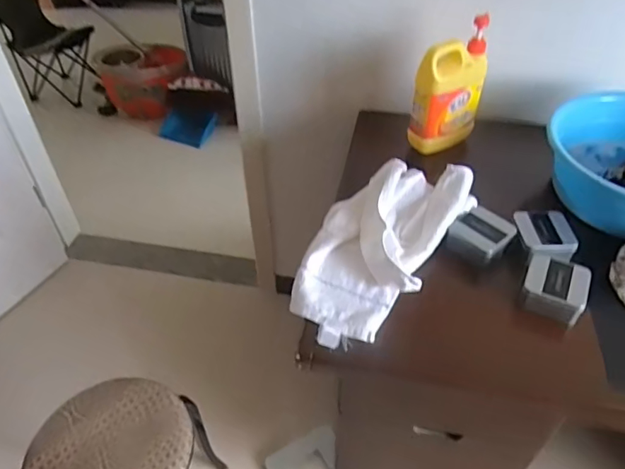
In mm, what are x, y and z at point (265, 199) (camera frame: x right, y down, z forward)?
(-145, -108, 1573)

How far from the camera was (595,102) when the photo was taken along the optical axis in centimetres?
101.0

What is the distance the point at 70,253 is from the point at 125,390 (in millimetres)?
1198

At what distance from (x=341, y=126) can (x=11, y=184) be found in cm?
111.7

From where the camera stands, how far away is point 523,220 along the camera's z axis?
2.862 ft

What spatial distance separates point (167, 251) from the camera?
203.3 centimetres

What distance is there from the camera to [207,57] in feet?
8.23

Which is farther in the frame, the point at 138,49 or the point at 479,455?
the point at 138,49

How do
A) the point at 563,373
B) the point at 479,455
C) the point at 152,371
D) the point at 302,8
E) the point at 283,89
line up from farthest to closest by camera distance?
1. the point at 152,371
2. the point at 283,89
3. the point at 302,8
4. the point at 479,455
5. the point at 563,373

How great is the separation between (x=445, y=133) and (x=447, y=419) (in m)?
0.57

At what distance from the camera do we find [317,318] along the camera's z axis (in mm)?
780

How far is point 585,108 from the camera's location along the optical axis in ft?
3.31

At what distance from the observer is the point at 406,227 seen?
0.90m

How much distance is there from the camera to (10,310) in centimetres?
174.9

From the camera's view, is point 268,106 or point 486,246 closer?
point 486,246

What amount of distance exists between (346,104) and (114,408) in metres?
0.88

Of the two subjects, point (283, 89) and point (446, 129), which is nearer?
point (446, 129)

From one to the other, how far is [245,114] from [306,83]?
19.1 cm

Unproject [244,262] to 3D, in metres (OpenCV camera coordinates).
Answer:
(-0.274, 0.112, 2.043)

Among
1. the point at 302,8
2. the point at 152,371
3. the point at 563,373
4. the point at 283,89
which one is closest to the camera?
the point at 563,373

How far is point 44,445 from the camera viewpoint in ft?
3.12

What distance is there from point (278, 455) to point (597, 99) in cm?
117.5

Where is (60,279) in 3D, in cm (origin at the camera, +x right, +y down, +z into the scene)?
(-90.5, 16.1, 182.7)
